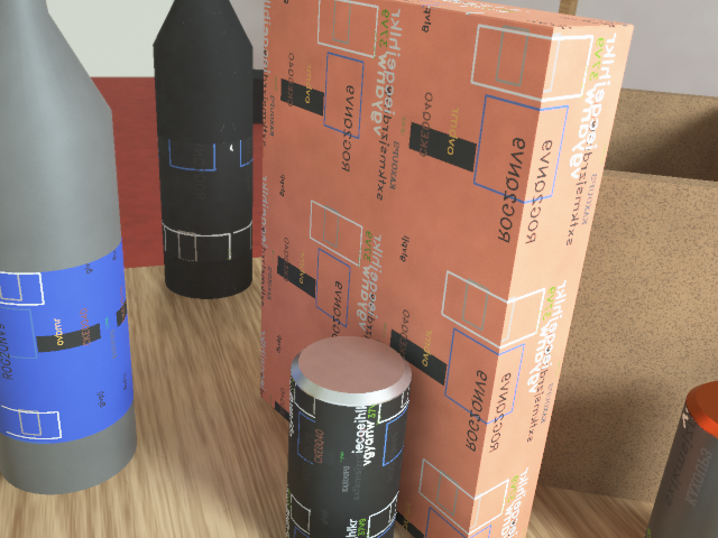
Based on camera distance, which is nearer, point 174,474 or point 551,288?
point 551,288

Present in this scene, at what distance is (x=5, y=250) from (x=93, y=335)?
0.07 metres

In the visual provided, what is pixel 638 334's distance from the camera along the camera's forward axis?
0.44 m

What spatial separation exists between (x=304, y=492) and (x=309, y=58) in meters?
0.25

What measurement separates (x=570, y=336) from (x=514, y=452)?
8.8 cm

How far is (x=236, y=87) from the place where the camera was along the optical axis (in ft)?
2.11

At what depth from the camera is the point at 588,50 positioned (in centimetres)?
31.4

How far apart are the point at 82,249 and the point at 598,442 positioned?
0.34 m

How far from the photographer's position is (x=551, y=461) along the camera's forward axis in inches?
19.33

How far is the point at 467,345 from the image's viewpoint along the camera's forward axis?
0.37 metres

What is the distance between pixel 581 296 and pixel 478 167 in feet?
0.46

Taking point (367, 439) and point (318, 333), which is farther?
point (318, 333)

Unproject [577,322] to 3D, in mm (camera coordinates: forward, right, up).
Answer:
(447, 133, -32)

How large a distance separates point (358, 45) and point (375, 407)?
191 mm

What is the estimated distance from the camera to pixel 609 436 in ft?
1.56

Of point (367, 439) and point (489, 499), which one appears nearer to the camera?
point (367, 439)

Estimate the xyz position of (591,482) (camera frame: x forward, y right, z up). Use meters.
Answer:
(0.492, 0.156, -0.144)

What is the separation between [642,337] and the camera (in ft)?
1.46

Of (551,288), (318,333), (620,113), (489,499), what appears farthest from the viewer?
(620,113)

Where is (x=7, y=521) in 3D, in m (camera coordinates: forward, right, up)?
(0.440, -0.211, -0.152)

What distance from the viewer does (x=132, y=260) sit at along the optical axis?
7.247 feet

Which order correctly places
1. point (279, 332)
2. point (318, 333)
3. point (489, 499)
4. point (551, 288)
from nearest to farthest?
point (551, 288) < point (489, 499) < point (318, 333) < point (279, 332)

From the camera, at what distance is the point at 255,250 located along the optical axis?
91.95 inches
